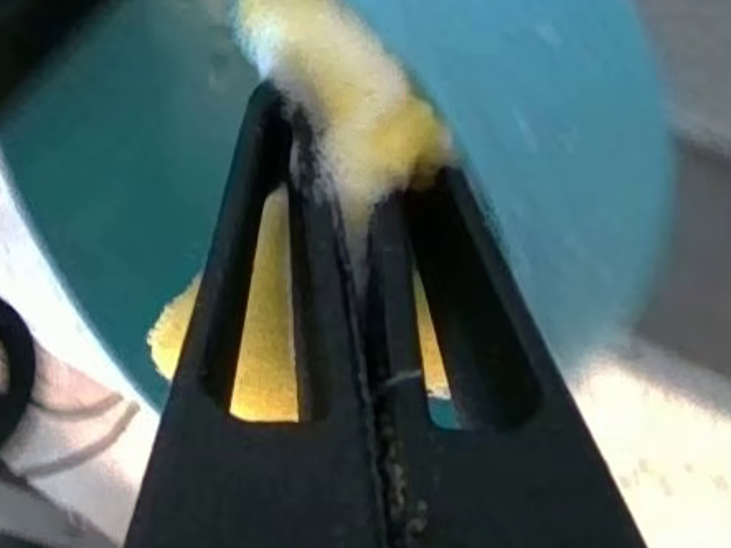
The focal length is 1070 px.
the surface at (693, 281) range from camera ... 0.485 m
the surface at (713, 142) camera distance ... 0.486 m
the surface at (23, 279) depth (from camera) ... 0.390 m
